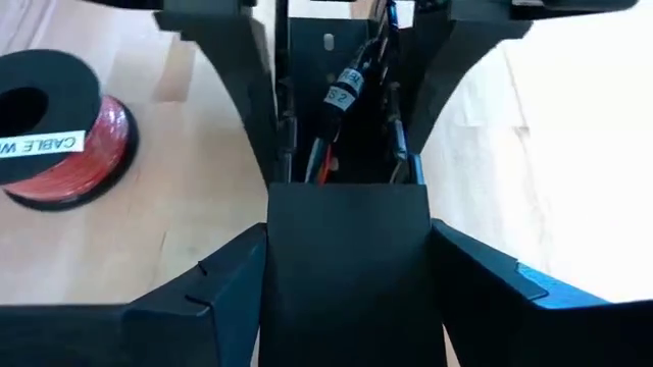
> How far left or right, up or down, and forward or back must the fingertips move to reach the flat black cover at <347, 296> in cm? Round it.
Left: 0 centimeters, down: 0 centimeters, back: 2 centimeters.
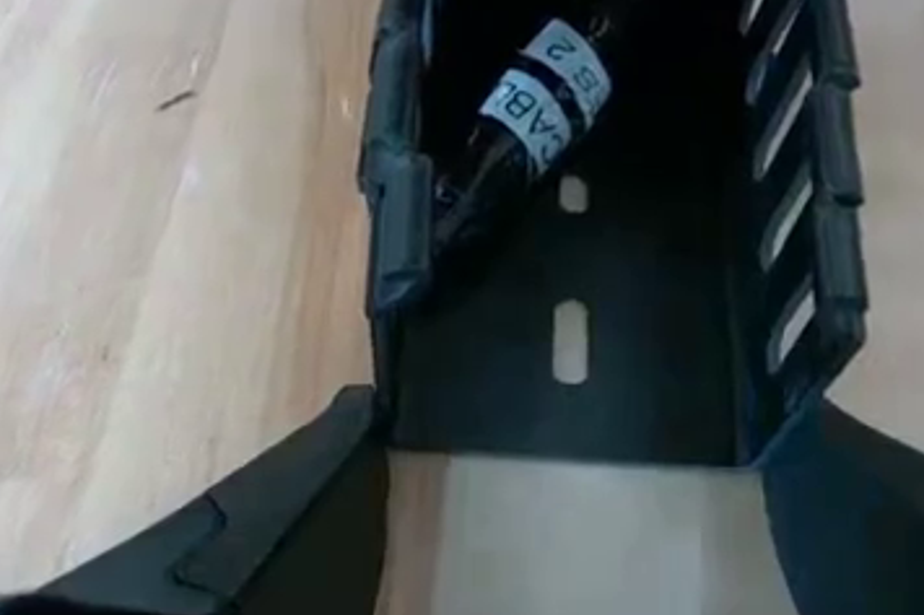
> How far left or right, up or down, and forward or back must the fingertips move to reach the slotted duct at <595, 146>?
A: right: 0 centimeters, up: 3 centimeters, forward: 3 centimeters
B: right: 0 centimeters, down: 3 centimeters, forward: 3 centimeters
A
